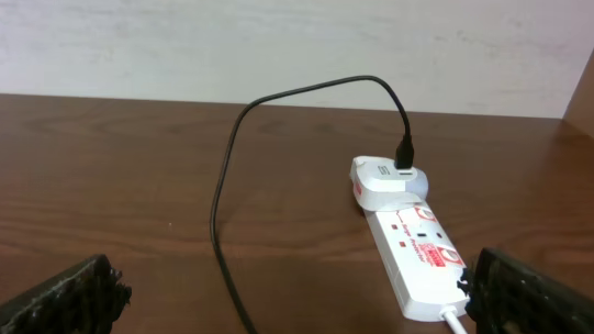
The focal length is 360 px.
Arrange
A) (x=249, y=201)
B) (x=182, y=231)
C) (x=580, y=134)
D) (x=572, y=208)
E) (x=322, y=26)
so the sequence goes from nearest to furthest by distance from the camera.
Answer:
(x=182, y=231) → (x=249, y=201) → (x=572, y=208) → (x=322, y=26) → (x=580, y=134)

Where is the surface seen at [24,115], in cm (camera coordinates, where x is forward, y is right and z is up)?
(50.2, -39.8, 7.4)

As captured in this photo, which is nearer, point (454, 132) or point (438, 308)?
point (438, 308)

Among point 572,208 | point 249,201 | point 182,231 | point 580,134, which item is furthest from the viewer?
point 580,134

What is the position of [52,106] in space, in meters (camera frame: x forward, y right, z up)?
(0.536, -0.381, 0.095)

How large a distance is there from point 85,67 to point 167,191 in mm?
310

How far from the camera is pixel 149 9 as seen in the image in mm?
506

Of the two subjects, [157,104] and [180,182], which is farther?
[157,104]

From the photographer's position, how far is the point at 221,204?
0.373 metres

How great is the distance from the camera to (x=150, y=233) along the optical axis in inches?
12.93

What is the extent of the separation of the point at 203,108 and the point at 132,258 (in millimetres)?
318

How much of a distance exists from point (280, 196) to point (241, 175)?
0.194 feet

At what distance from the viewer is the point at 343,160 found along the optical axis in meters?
0.465

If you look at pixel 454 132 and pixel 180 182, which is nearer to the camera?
pixel 180 182

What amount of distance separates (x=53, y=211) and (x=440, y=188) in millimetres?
427

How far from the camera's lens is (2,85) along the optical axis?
1.795 feet

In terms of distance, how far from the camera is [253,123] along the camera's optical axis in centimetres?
53.5

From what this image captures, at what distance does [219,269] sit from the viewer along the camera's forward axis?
0.301 m

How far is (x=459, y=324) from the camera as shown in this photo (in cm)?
26.3

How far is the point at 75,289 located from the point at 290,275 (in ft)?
0.787

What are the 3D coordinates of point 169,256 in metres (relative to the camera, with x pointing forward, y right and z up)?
(0.308, -0.111, -0.077)

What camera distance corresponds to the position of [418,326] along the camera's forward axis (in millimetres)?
272

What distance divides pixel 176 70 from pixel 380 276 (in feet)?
1.438
